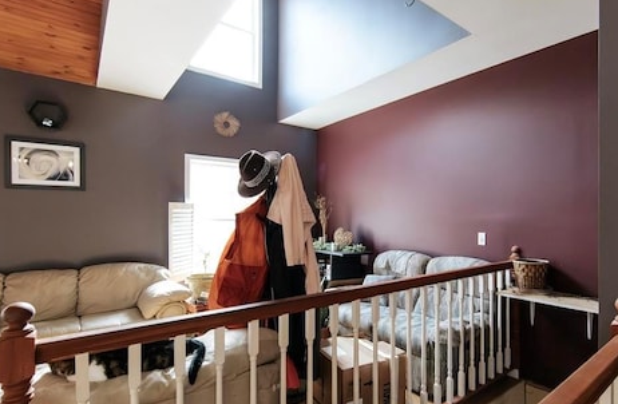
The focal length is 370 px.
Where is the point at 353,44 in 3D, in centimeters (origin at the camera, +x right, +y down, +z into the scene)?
(50, -166, 397)

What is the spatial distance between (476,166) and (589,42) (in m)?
1.25

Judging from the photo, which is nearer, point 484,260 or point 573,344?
point 573,344

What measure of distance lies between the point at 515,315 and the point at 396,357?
54.1 inches

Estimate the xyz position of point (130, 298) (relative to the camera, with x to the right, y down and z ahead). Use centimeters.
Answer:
(-182, 102, 407)

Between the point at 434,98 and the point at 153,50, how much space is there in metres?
2.64

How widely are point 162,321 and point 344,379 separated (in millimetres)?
979

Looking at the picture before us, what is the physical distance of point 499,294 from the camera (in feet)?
8.44

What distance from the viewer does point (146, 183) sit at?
4.58m

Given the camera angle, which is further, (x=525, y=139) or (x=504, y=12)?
(x=525, y=139)

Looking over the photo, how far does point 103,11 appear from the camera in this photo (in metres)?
3.21

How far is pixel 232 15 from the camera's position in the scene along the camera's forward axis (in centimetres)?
531

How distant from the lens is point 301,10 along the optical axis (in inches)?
199

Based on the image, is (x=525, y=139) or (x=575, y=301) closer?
(x=575, y=301)

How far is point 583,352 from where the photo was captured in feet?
8.18

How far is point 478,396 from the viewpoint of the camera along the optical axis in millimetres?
2446

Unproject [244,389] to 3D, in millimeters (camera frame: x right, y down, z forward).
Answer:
(-270, 815, 1625)

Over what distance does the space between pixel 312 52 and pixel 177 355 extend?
412 centimetres

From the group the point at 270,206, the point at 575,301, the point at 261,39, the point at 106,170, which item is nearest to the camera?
the point at 270,206

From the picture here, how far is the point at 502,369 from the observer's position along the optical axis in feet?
8.65

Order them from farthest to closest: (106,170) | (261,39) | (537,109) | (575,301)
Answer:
(261,39) > (106,170) > (537,109) > (575,301)

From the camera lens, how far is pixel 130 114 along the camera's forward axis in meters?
4.53

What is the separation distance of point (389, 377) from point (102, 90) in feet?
13.8
